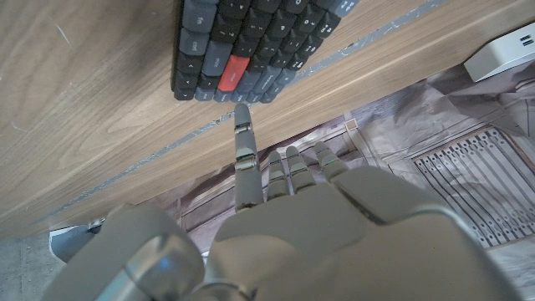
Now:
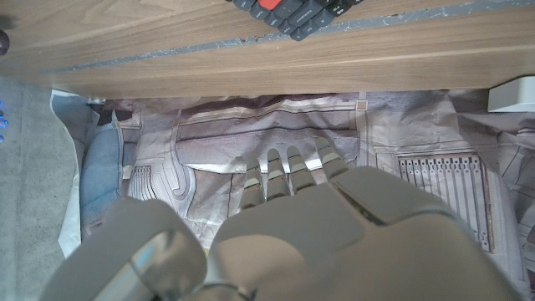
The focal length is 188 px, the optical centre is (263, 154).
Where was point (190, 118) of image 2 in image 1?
[190, 204]
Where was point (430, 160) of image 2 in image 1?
[446, 149]
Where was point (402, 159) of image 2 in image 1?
[417, 159]
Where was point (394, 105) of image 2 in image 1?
[381, 112]
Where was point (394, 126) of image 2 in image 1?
[391, 131]
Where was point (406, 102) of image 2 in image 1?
[392, 104]
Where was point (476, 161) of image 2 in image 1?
[494, 133]
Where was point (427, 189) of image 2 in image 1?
[460, 179]
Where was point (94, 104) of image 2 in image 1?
[94, 227]
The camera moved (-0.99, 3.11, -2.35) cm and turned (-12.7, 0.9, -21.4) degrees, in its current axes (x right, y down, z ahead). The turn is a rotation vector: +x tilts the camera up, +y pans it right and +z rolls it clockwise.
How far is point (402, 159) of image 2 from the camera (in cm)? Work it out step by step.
Same point in image 1: (417, 159)
Lens distortion: small
Without the rotation = (417, 159) rotated by (12.7, -0.9, 21.4) degrees = (406, 173)
Disparity in y = 173 - 159 = 14 px
Pixels from centre = 173 - 154 = 19 px
Depth = (focal length * move down - pixels from centre * move ahead) / disparity = (188 * 3.11 - 19 * (-2.35)) / 14 = (584.68 - (-44.65)) / 14 = 629.33 / 14 = 45.0 cm
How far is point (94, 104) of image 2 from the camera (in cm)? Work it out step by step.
Same point in image 1: (94, 227)
Lens distortion: small, but non-square pixels can throw off triangulation
Estimated depth: about 84.1 cm
